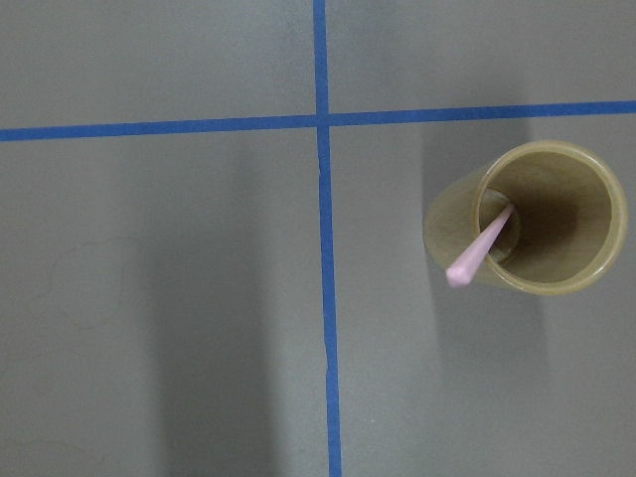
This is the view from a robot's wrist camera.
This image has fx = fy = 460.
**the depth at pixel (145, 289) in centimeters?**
The photo places pixel (145, 289) at a depth of 37.1 cm.

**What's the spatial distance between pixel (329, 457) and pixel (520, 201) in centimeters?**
The actual distance between pixel (329, 457) and pixel (520, 201) is close to 24.8 cm.

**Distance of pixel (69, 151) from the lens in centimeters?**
In camera coordinates, pixel (69, 151) has a depth of 37.4 cm.

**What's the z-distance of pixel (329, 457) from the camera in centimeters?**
In this image, the depth of pixel (329, 457) is roughly 36.5 cm.

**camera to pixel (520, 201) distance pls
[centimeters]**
Pixel (520, 201) has a depth from the camera of 34.3 cm.

